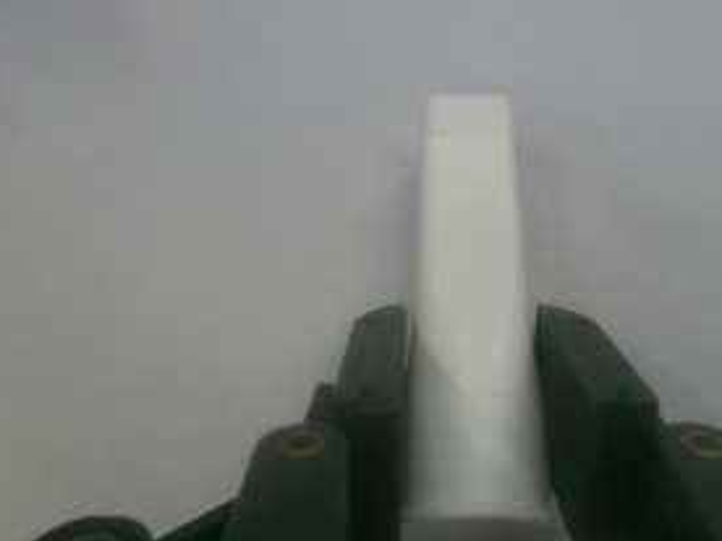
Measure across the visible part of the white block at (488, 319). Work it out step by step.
Actual size ≈ 1.6 cm
Opposite edges: (415, 326), (529, 316)
Size in pixels = √((529 − 415)² + (326 − 316)²) = 114 px
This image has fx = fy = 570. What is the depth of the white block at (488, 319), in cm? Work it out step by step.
Distance from the camera = focal length × actual size / size in pixels = 570 × 1.6 / 114 = 8.0 cm
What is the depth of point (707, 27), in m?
0.153
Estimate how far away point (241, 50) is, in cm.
15.9
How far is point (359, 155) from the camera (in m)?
0.142
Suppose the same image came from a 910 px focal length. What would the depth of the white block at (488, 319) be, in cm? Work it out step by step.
Distance from the camera = focal length × actual size / size in pixels = 910 × 1.6 / 114 = 12.8 cm
